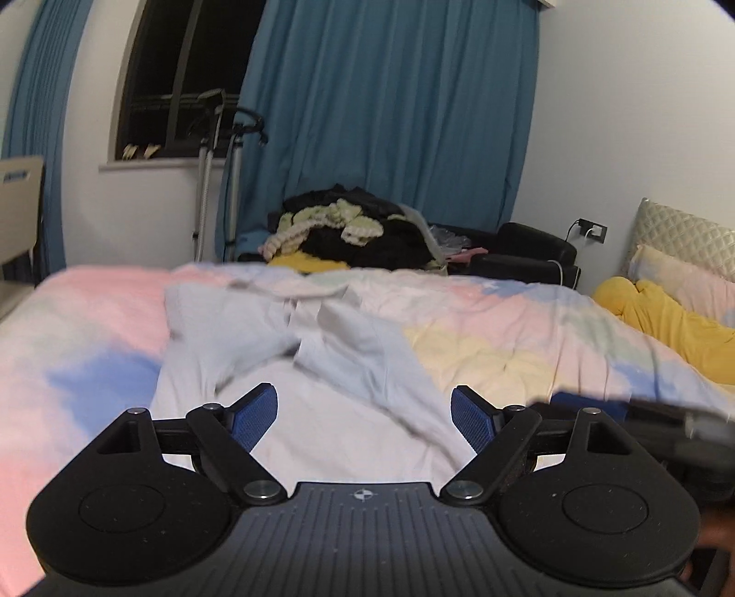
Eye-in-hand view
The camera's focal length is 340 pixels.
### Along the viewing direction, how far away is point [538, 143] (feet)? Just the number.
5.7

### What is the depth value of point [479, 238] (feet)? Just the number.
6.4

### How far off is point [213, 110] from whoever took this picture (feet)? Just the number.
3.5

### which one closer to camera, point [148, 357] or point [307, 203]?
point [148, 357]

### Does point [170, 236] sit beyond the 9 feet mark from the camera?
No

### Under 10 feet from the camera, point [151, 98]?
Yes

